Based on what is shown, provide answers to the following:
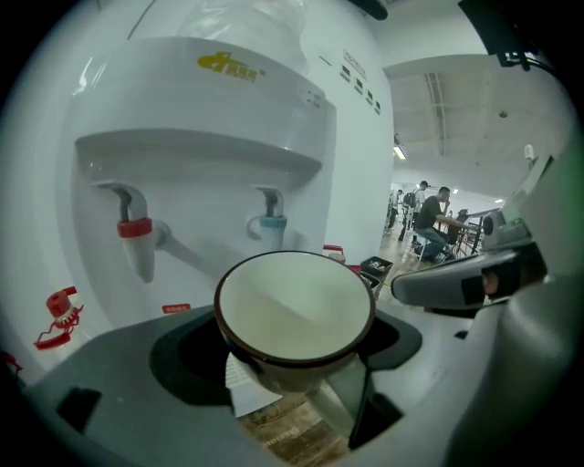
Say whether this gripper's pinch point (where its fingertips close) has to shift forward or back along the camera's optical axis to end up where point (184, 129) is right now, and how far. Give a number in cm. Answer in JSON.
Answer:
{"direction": "back", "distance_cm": 4.2}

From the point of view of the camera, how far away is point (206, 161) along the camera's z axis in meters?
0.11

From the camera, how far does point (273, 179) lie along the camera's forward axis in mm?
152

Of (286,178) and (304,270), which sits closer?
(304,270)

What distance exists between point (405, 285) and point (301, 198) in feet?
0.48

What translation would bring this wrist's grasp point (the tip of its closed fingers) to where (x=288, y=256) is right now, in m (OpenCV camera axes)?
(-0.011, -0.035, 0.002)

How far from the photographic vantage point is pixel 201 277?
0.13 metres

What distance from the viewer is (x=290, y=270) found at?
0.11 m

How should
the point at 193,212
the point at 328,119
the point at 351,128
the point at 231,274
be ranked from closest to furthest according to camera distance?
1. the point at 231,274
2. the point at 193,212
3. the point at 328,119
4. the point at 351,128

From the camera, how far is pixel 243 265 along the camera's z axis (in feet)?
0.33

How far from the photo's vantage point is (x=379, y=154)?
2.609 ft

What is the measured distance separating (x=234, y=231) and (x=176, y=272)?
0.254ft

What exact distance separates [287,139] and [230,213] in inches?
3.75

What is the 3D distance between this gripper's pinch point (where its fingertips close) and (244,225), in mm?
97

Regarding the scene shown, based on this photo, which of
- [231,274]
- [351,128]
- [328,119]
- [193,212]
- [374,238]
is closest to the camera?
[231,274]

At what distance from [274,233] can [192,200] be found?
86 mm

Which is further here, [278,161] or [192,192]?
[278,161]

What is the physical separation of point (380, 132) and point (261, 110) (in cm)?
112.5

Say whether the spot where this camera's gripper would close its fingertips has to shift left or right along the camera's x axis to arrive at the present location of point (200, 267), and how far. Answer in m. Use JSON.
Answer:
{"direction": "left", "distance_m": 0.107}

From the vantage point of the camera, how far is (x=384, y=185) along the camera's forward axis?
0.94 m

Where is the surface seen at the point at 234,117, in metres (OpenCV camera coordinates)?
(-0.045, -0.093, 0.085)

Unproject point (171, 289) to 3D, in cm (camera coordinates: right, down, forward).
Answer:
(-13.1, 6.0, 11.4)

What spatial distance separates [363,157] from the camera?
678mm

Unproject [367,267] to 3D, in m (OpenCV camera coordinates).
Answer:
(0.560, 0.249, 0.934)

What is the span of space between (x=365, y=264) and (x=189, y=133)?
1.14 meters

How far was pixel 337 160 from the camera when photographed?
550mm
